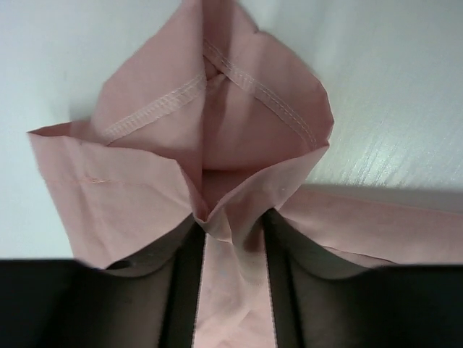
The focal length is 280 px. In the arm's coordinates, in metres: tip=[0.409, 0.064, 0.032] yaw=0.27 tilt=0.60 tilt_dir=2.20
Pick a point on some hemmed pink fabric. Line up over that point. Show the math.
Hemmed pink fabric: at (218, 130)
Going straight down, the gripper lands at: (232, 210)
Error right in the picture ~ -0.008 m
Error up in the picture ~ 0.041 m
Picture right, in the arm's axes = (cos(yaw), sin(yaw)) = (cos(0.27), sin(0.27)) = (0.964, 0.267)
Picture up, in the arm's axes = (-sin(yaw), cos(yaw)) = (-0.267, 0.964)
Move = error right * picture right + error up * picture up = -0.008 * (0.964, 0.267) + 0.041 * (-0.267, 0.964) = (-0.019, 0.037) m
New position = tip + move = (0.409, 0.064) + (-0.019, 0.037) = (0.390, 0.101) m
Distance to move = sqrt((-0.019)**2 + 0.037**2) = 0.042 m
Already lined up (within 0.02 m)? 0.042 >= 0.02, so no
